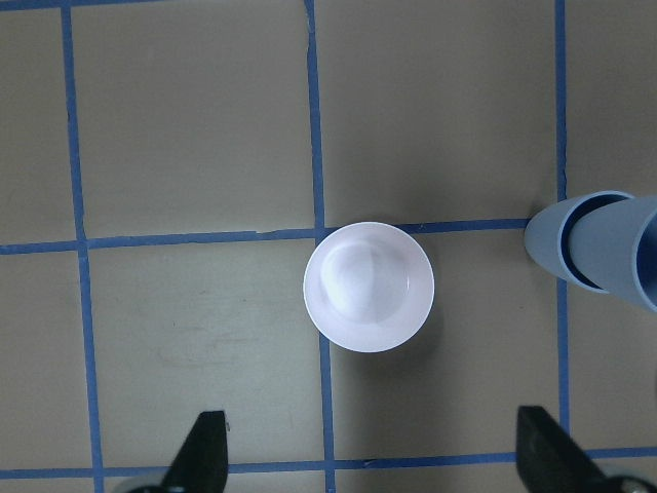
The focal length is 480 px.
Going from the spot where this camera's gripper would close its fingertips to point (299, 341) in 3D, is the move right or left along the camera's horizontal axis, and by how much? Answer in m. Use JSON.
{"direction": "left", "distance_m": 0.045}

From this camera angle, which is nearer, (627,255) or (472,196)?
(627,255)

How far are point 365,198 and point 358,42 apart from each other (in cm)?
15.1

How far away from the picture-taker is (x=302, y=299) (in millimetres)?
479

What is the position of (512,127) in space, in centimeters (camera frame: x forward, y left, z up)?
(46.5, -17.7, 11.8)

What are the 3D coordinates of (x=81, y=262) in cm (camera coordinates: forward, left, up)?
(48.0, 25.2, -1.4)

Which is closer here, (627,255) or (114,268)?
(627,255)

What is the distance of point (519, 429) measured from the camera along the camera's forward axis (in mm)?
144

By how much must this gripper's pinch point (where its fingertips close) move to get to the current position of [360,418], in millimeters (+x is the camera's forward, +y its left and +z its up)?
(325, -18, -116)

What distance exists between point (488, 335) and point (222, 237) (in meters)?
0.284

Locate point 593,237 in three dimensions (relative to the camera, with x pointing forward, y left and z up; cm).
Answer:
(35.0, -19.3, 0.8)

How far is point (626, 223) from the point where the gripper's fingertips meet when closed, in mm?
255

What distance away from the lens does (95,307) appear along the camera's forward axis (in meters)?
0.483

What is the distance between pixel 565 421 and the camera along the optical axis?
1.580ft

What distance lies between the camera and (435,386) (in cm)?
48.2

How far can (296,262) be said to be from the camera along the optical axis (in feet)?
1.565

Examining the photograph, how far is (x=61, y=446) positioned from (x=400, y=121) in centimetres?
48.0

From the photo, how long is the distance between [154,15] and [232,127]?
13.2cm

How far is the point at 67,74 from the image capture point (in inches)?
18.49

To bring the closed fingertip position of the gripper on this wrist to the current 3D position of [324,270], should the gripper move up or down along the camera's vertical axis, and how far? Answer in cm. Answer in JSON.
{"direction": "up", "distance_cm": 3.6}

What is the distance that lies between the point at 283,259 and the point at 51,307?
242mm

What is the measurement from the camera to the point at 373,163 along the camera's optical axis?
47.0cm

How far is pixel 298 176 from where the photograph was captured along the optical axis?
47.2 centimetres

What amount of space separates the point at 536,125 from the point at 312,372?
1.081ft

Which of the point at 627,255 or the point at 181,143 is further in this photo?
the point at 181,143
